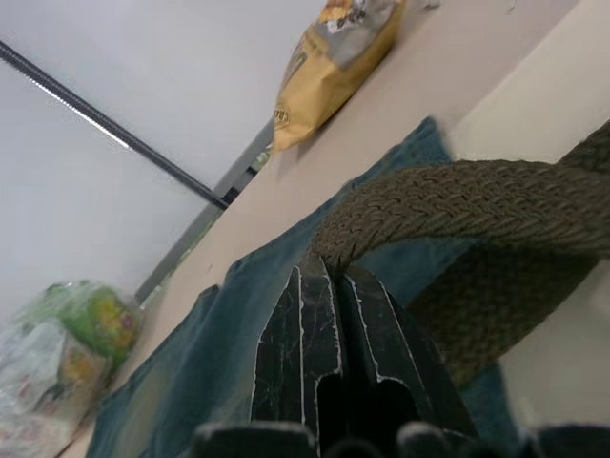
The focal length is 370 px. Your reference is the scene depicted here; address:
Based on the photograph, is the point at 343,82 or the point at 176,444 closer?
the point at 176,444

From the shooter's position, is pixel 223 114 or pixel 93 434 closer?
pixel 93 434

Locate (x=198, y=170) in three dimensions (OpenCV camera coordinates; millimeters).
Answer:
(-217, -123, 769)

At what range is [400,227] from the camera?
0.084 m

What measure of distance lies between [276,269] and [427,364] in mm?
249

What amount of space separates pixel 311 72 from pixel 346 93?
46 millimetres

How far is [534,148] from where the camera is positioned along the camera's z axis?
16.7 centimetres

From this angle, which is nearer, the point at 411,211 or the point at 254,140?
the point at 411,211

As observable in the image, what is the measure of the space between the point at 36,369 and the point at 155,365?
0.178 metres

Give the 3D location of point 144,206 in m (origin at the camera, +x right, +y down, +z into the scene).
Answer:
(-0.342, -0.050, 0.798)

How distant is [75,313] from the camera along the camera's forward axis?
52.8 cm

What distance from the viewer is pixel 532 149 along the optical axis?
0.552 ft

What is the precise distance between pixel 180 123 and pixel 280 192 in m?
0.395

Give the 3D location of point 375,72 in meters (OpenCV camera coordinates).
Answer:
(0.078, -0.173, 0.410)

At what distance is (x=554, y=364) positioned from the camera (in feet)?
0.351

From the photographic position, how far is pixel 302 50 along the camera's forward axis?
42.0 centimetres

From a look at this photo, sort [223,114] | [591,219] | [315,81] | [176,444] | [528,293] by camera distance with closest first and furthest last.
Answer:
[591,219]
[528,293]
[176,444]
[315,81]
[223,114]

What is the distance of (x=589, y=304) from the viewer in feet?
0.347

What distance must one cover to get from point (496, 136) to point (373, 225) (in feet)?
0.475

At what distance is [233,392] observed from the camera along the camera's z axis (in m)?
0.250

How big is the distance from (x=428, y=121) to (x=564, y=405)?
18.2 cm

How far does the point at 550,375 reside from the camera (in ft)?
0.351

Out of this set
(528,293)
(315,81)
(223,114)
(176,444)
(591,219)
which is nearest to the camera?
(591,219)
